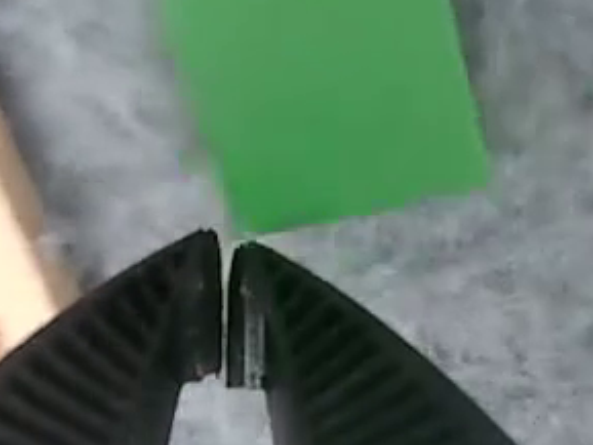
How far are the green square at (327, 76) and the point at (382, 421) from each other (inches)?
About 1.7 inches.
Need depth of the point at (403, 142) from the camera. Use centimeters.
The depth is 11.9 centimeters.
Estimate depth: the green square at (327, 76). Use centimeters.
11.6 centimeters, roughly.
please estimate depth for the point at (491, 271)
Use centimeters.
Estimated at 13.8 centimeters.
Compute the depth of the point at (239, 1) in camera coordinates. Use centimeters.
I'd say 11.3 centimeters.
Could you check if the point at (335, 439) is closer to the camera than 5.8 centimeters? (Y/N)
N
